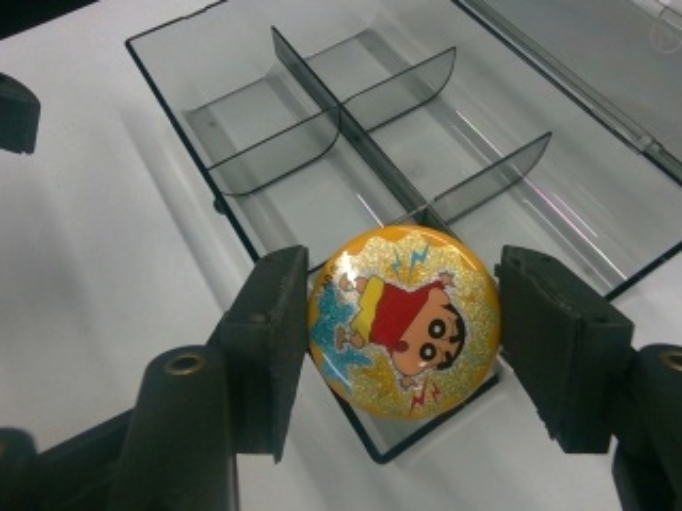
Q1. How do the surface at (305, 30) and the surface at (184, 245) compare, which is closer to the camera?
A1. The surface at (184, 245).

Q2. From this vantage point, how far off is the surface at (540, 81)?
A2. 20.6 cm.

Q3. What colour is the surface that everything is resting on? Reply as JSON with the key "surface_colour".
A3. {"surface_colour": "white"}

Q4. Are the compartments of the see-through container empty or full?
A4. The compartments look empty.

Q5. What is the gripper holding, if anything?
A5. It is holding a round, glittery yellow badge with a cartoon character on it between its dark jaws.

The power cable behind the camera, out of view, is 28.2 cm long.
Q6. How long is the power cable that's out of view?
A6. The power cable is 28.2 cm long.

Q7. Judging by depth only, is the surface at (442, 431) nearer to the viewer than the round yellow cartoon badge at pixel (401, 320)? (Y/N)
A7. N.

